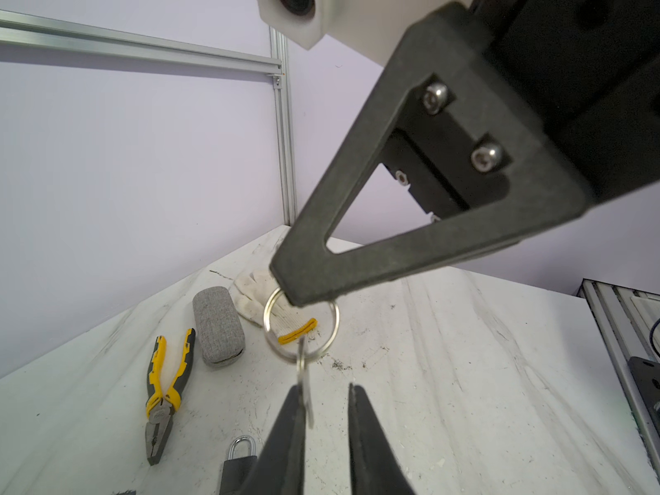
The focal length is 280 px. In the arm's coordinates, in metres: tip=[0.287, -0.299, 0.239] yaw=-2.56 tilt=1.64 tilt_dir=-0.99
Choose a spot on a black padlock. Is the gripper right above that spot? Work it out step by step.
Black padlock: at (236, 468)
Spot straight below the gripper: (327, 404)
Offset right in the image: about -0.091 m
Offset up in the image: about 0.103 m (measured parallel to the ground, though from here the point appears below the landing spot)
Image right, in the arm's axes = (cos(yaw), sin(yaw)) = (cos(-2.56), sin(-2.56)) = (-0.836, -0.549)
Image up, in the arm's axes = (-sin(yaw), cos(yaw)) = (0.549, -0.836)
Move = offset right * image right + offset up * image up = -0.091 * (-0.836, -0.549) + 0.103 * (0.549, -0.836) = (0.133, -0.036) m
Goal = tip + move = (0.287, -0.299) + (0.133, -0.036) = (0.420, -0.335) m
Length of the move = sqrt(0.133^2 + (-0.036)^2) = 0.138 m
Lined up (within 0.02 m)? 0.138 >= 0.02, so no
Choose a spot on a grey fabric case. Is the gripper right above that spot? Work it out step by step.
Grey fabric case: at (220, 332)
Spot straight below the gripper: (327, 404)
Offset right in the image: about -0.152 m
Offset up in the image: about 0.249 m
Image right, in the arm's axes = (cos(yaw), sin(yaw)) = (cos(-2.56), sin(-2.56)) = (-0.836, -0.549)
Image up, in the arm's axes = (-sin(yaw), cos(yaw)) = (0.549, -0.836)
Move = offset right * image right + offset up * image up = -0.152 * (-0.836, -0.549) + 0.249 * (0.549, -0.836) = (0.264, -0.125) m
Goal = tip + move = (0.287, -0.299) + (0.264, -0.125) = (0.551, -0.424) m
Length of the move = sqrt(0.264^2 + (-0.125)^2) = 0.292 m
Lined up (within 0.02 m)? 0.292 >= 0.02, so no
